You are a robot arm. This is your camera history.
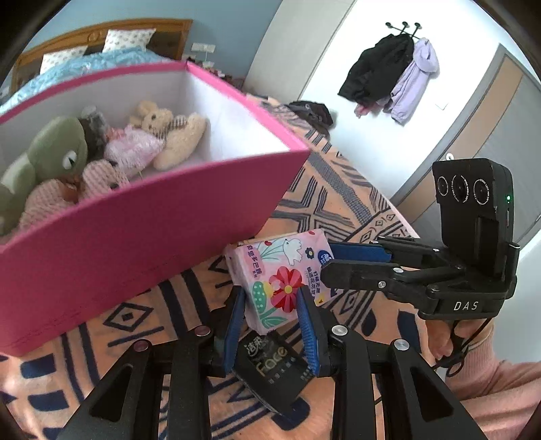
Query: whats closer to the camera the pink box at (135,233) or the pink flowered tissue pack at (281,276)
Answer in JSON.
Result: {"value": "pink box"}
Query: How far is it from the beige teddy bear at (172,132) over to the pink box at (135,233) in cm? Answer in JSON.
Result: {"value_cm": 17.2}
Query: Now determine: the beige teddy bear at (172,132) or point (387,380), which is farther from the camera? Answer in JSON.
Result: {"value": "beige teddy bear at (172,132)"}
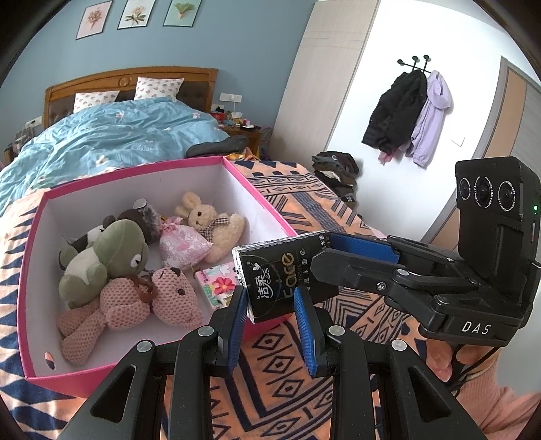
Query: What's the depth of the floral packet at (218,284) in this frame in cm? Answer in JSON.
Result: {"value_cm": 23.2}
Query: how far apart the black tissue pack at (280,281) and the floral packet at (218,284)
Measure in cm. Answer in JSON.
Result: {"value_cm": 13.5}
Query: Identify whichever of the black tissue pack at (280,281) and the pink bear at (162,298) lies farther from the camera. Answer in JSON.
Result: {"value": "pink bear"}
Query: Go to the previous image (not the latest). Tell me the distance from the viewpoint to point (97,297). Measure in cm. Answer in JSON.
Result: {"value_cm": 9.3}
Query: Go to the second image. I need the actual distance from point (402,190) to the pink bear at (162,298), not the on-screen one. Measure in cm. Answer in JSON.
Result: {"value_cm": 156.0}
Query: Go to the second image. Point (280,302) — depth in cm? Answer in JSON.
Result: {"value_cm": 12.0}
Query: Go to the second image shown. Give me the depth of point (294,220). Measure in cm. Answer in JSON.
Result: {"value_cm": 41.4}
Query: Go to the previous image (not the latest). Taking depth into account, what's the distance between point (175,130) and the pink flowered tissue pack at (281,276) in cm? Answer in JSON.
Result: {"value_cm": 20.1}
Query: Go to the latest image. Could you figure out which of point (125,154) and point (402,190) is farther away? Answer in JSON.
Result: {"value": "point (402,190)"}
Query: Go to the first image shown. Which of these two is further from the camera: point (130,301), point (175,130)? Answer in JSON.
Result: {"value": "point (175,130)"}
